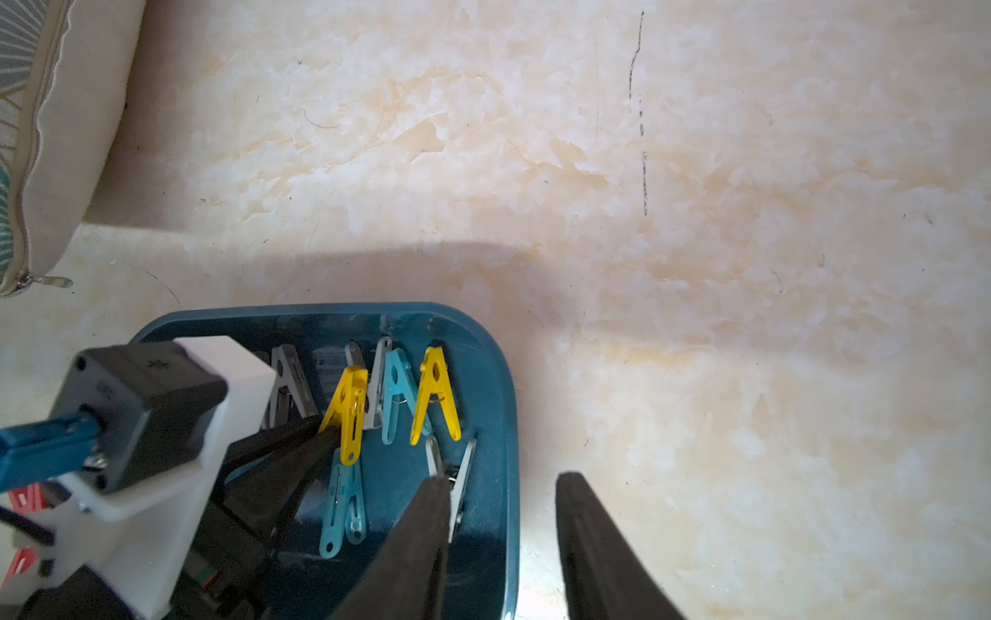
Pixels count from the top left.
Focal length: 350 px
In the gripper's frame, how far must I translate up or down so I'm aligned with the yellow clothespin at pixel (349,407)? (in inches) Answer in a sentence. It's 2.7 inches down in the gripper's frame.
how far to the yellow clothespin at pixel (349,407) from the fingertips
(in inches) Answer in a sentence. It's 6.5 inches.
